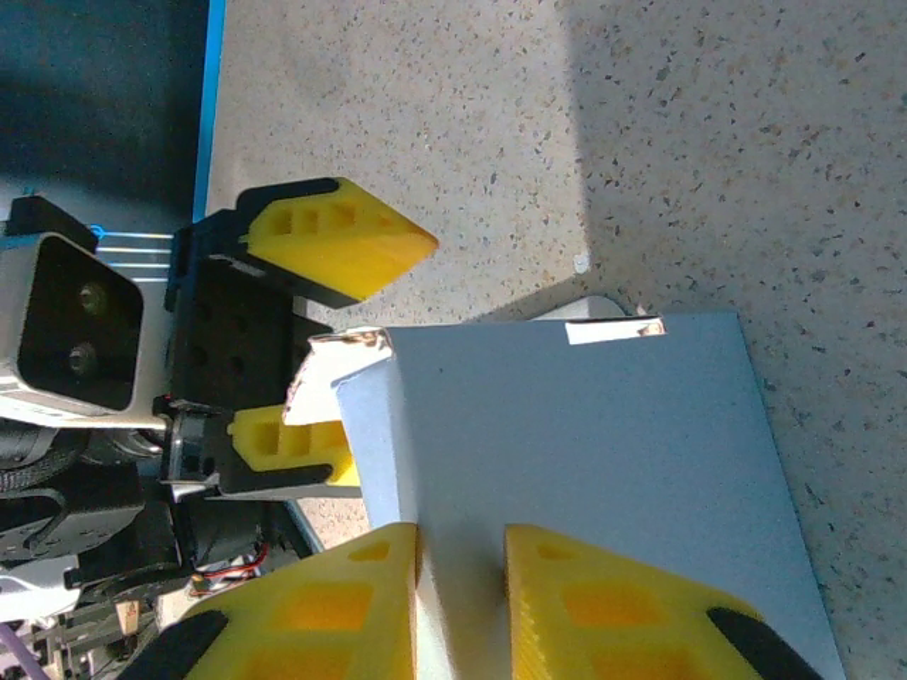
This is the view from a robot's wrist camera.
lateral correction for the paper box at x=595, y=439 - right: 2.8 cm
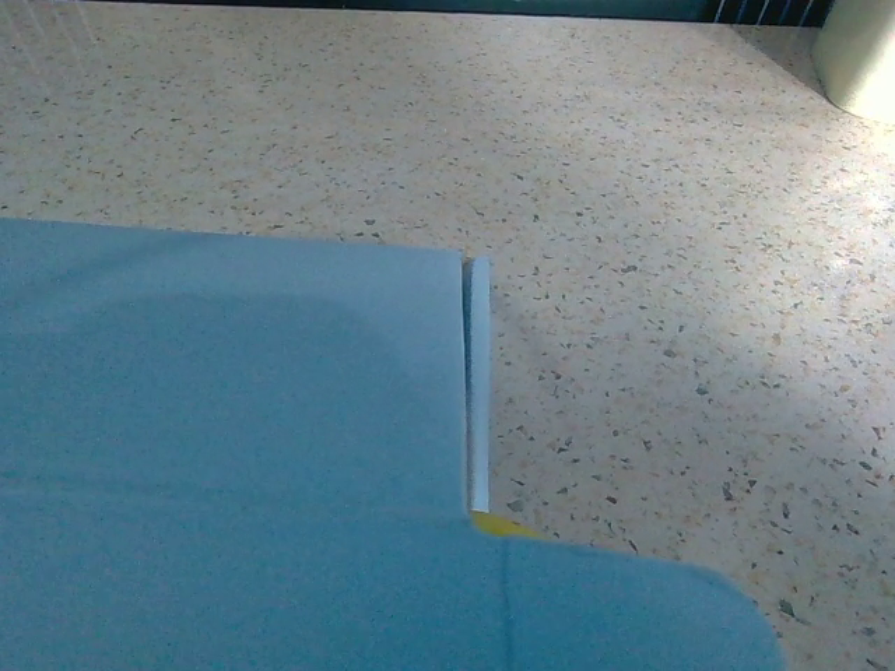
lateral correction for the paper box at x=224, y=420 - left: 6.4 cm
